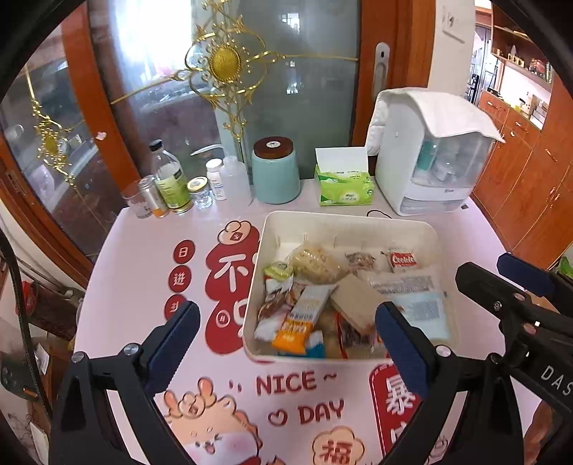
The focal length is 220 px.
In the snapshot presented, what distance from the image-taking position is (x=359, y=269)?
37.1 centimetres

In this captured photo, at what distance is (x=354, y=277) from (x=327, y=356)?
0.124 m

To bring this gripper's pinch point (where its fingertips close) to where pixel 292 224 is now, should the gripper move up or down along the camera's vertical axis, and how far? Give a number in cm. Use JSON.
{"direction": "up", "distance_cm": 6.8}

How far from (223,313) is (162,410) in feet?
0.702

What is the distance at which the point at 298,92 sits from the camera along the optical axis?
1.329 feet

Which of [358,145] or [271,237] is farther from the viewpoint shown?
[358,145]

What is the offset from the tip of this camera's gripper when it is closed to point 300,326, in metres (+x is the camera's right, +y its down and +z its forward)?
(0.020, 0.073, 0.139)

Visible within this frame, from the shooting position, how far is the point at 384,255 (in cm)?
39.7

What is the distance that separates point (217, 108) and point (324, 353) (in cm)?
51.0

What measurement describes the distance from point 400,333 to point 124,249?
22.90 inches

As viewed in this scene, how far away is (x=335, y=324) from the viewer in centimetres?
28.5

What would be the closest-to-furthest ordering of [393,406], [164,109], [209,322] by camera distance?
[393,406], [209,322], [164,109]

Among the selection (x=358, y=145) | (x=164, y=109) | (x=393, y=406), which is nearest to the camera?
(x=393, y=406)

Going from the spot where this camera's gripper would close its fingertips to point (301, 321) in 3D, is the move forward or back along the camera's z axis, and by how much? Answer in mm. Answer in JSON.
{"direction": "forward", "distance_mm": 146}

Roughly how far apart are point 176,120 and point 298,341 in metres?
0.507

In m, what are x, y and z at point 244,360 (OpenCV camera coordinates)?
(-0.062, 0.182, 0.303)

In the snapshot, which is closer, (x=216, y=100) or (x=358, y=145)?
(x=216, y=100)

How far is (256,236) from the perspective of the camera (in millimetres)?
449

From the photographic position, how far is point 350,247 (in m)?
0.414

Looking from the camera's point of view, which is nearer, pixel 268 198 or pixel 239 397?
pixel 239 397

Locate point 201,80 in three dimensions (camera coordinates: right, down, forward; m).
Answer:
(-0.175, -0.340, 0.344)

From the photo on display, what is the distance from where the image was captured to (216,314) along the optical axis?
0.351 meters

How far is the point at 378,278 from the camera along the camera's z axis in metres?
0.304

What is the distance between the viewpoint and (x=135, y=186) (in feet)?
1.519

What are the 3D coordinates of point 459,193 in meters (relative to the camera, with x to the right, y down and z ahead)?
(0.406, -0.115, 0.384)

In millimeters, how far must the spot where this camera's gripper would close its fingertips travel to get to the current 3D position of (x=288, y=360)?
141

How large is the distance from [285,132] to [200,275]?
1.238 feet
